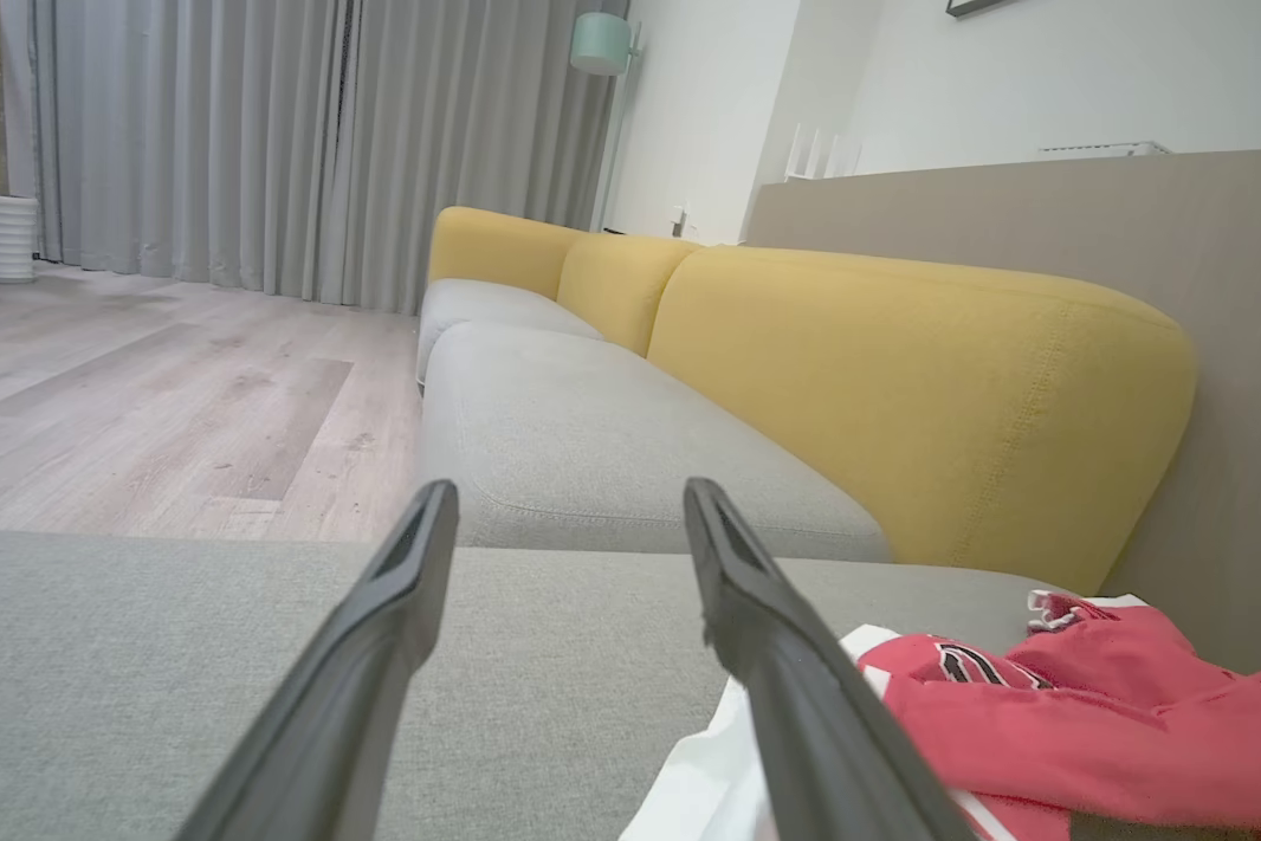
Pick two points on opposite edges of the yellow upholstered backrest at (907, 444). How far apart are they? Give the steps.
Real span ≈ 41.1 cm
Edge pixels: (891, 545), (938, 265)
Apparent span = √((938 - 891)² + (545 - 265)²) = 284 px
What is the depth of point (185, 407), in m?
1.487
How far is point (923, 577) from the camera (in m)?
0.524
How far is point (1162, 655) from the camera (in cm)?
32.0
